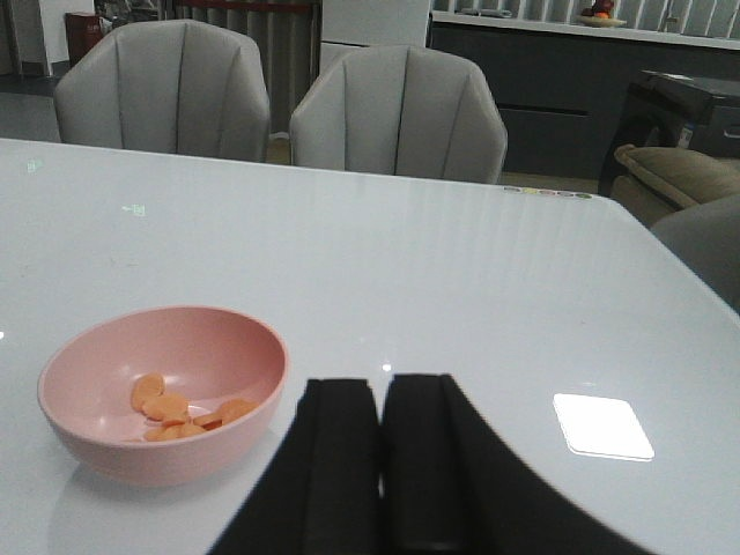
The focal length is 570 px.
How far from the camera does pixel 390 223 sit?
28.66 inches

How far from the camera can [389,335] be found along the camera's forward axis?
0.49m

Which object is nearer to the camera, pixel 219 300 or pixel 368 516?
pixel 368 516

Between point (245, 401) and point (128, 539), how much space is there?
10.8cm

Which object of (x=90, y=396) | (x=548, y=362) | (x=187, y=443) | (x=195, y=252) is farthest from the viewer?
(x=195, y=252)

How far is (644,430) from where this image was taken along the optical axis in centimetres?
40.7

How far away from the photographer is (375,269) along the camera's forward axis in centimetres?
60.3

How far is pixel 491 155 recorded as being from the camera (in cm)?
119.9

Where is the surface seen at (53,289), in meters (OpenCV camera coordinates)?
(-0.278, 0.023, 0.512)

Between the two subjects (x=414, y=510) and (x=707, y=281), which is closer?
(x=414, y=510)

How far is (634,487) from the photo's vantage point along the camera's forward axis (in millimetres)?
356

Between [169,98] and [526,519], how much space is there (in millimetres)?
1408

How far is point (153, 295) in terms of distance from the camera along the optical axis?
0.52 metres

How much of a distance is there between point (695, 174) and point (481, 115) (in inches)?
21.45

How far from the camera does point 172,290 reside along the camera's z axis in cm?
52.8

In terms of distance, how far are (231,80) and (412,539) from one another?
131.6cm

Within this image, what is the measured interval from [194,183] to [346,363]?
46.9 cm

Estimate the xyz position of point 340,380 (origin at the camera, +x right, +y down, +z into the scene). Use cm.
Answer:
(-0.5, 2.4, 11.8)

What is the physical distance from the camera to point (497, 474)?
0.271ft

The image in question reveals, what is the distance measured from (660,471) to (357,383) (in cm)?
33.7

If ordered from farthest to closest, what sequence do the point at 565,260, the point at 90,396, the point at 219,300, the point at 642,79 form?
1. the point at 642,79
2. the point at 565,260
3. the point at 219,300
4. the point at 90,396

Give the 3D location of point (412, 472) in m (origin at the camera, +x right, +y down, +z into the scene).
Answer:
(0.007, 0.033, 0.091)

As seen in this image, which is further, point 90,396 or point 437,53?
point 437,53
